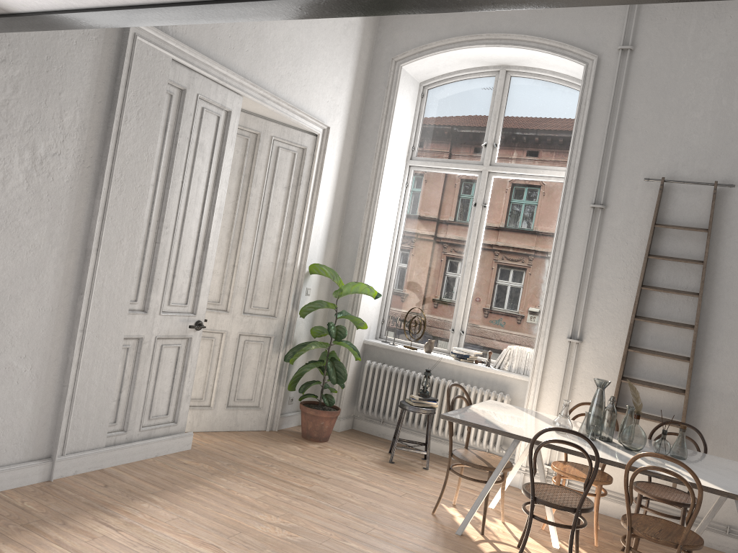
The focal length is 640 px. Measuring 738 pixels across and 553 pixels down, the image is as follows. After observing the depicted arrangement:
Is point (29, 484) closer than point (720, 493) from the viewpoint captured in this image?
No

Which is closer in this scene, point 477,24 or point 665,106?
point 665,106

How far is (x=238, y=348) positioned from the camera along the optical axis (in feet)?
18.8

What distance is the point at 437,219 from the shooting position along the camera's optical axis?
668 centimetres

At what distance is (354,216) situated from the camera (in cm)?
655

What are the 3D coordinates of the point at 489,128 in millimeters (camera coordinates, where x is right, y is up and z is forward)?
(1217, 1549, 6444)

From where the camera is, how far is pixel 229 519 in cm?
385

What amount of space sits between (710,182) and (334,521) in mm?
3870

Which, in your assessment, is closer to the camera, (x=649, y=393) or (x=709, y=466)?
(x=709, y=466)

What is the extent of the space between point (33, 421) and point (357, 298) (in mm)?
3305

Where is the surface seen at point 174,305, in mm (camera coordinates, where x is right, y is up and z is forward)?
(-1445, -176, 4738)

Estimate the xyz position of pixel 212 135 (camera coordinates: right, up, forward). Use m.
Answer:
(-1.18, 1.11, 4.83)

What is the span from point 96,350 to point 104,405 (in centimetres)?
40

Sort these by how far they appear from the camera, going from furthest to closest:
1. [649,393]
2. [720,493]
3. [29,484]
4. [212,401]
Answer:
[212,401] > [649,393] > [29,484] > [720,493]

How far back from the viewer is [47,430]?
3929 millimetres

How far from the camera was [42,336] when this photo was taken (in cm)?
380

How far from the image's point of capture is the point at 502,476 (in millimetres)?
4595

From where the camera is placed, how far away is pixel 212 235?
4970mm

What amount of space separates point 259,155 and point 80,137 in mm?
1981

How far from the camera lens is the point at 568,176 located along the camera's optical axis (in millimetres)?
5585

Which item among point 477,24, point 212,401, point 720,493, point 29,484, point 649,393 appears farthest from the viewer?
point 477,24

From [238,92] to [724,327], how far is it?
4.18 meters

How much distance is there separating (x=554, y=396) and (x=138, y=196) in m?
3.72
